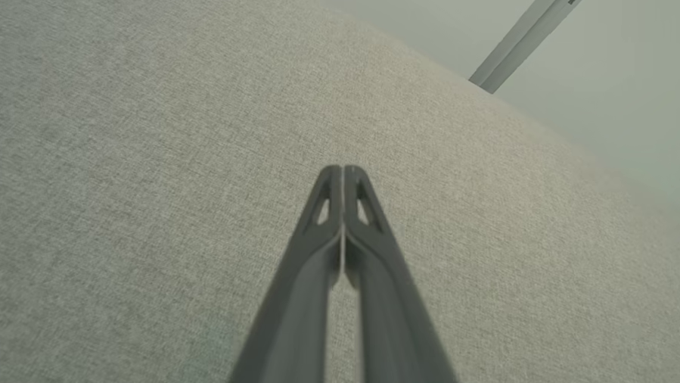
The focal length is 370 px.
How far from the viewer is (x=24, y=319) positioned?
131mm

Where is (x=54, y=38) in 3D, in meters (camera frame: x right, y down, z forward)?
(-0.163, -0.087, 0.195)

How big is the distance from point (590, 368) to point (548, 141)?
267 mm

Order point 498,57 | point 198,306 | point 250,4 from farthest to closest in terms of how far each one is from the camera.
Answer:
1. point 498,57
2. point 250,4
3. point 198,306

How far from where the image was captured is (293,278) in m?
0.071

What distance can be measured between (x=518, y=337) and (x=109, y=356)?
0.680 ft

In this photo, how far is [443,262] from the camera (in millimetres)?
227

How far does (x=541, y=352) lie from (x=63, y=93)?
30.0 cm

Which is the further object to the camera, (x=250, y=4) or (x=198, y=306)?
(x=250, y=4)

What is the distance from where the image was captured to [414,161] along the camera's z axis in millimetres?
269

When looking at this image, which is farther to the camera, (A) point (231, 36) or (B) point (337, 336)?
(A) point (231, 36)

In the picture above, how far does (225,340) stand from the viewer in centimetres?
15.6

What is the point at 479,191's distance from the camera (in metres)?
0.284

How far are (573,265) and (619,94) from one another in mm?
665

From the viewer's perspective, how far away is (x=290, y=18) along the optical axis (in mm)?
324

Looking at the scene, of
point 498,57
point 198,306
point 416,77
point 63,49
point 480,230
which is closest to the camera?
point 198,306

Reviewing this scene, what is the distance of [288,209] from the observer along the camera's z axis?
20.0 cm

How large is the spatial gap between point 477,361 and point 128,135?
0.709ft

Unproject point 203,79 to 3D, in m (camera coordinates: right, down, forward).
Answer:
(-0.087, -0.071, 0.226)

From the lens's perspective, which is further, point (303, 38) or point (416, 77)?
point (416, 77)

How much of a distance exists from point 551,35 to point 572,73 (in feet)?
0.332

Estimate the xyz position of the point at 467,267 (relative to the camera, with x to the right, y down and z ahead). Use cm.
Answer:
(7.8, 4.6, 23.2)

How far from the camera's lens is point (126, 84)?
0.652 feet
